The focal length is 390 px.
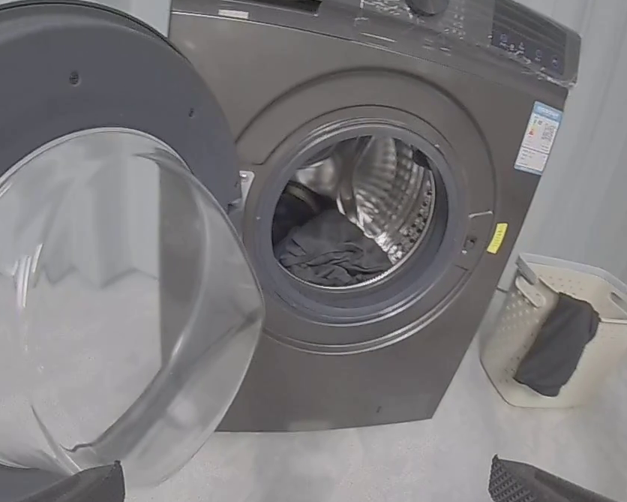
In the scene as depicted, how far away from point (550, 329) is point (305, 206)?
625 mm

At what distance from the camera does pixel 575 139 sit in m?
1.26

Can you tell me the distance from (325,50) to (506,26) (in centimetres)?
26.1

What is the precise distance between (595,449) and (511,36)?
101.4 cm

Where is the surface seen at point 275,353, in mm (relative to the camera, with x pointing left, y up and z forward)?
(63, -172, 634)

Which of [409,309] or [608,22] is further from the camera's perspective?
[608,22]

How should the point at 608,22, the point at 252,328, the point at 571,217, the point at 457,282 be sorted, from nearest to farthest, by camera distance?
the point at 252,328 → the point at 457,282 → the point at 608,22 → the point at 571,217

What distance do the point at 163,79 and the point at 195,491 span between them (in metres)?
0.65

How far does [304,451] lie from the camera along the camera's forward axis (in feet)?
2.37

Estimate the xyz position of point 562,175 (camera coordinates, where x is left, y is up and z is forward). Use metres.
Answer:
(-0.947, 0.294, 1.329)

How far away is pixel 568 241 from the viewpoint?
59.07 inches

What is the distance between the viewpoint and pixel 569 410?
0.96 m

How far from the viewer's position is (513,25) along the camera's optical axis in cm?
46.7

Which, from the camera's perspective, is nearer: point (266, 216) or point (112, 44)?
point (112, 44)

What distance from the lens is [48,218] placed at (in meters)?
0.21

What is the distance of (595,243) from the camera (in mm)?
1554

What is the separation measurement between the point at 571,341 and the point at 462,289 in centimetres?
37.0

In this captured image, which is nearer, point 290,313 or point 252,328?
point 252,328

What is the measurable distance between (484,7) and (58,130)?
1.709ft

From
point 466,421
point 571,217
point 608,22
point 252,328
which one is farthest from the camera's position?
point 571,217

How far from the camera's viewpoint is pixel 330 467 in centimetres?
69.4

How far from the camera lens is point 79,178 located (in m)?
0.23

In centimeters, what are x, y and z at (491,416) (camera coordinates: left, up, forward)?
(-46.2, -42.0, 90.0)
